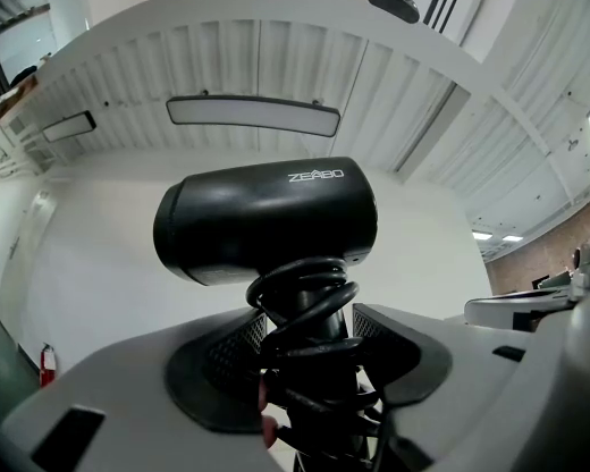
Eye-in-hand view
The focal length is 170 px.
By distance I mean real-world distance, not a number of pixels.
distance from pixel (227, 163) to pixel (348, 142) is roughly 1133 mm
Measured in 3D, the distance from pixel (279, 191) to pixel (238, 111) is 1141 mm.
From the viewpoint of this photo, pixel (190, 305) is 921 mm away.
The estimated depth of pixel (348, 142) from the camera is 1381 mm.
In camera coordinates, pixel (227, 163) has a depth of 1437 mm.
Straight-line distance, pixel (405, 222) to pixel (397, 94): 1071 mm.
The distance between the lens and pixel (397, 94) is 900 mm.
